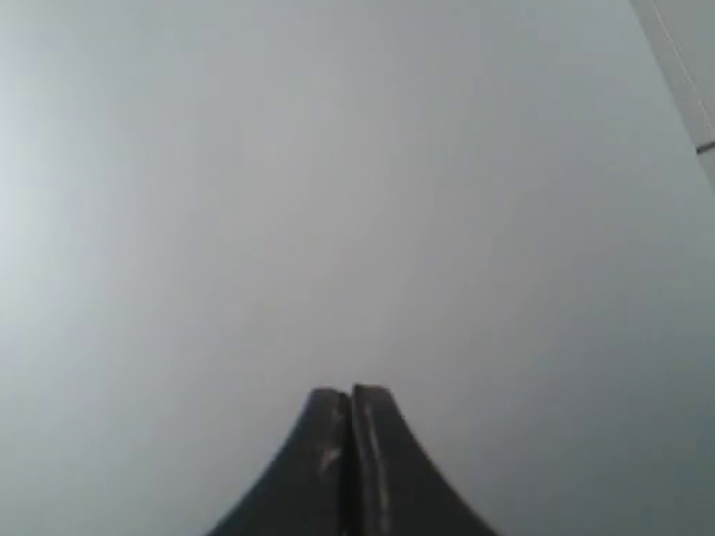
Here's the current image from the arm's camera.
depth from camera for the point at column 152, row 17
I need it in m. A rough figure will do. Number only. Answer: 1.00
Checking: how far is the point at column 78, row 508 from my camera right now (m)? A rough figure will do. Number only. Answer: 1.01
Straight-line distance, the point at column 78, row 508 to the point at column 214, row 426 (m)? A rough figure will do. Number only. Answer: 0.23
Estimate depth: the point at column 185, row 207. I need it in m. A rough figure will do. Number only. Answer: 1.00
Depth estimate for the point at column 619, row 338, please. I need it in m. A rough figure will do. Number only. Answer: 0.96
